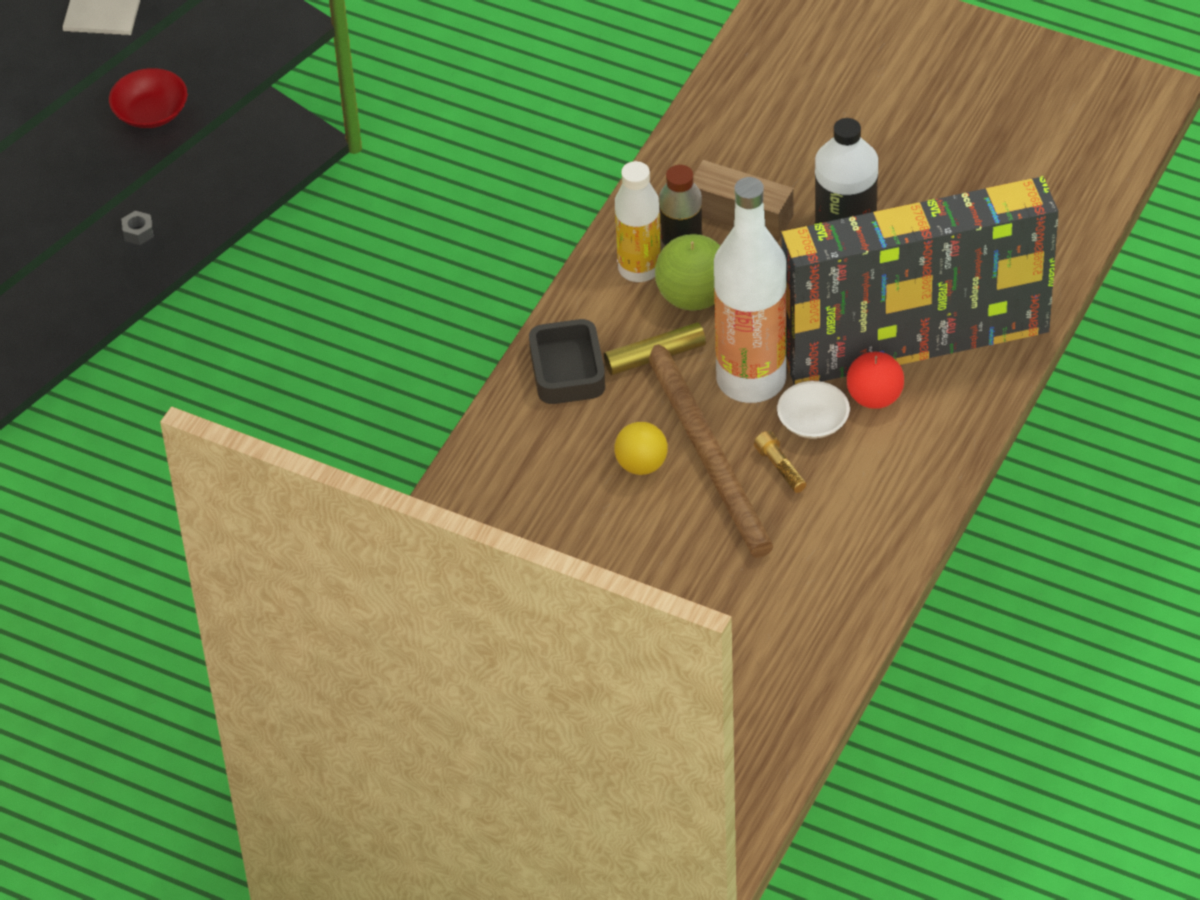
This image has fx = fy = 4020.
How far away does pixel <704, 307> sit from the point where this was shot? In m, please. Just the number.
Answer: 4.43
Does pixel <569, 375> sit beyond the 6 m mark from the camera? Return a boolean.
Answer: False
Between the bolt at <779, 460> and the box at <920, 279>, how far is it? In m, please. Just the number.
Answer: 0.24
In three-dimensional space, how far apart are the bottle at <637, 224> and the tray at <567, 361>? In m, please. Just the number.
Answer: 0.17
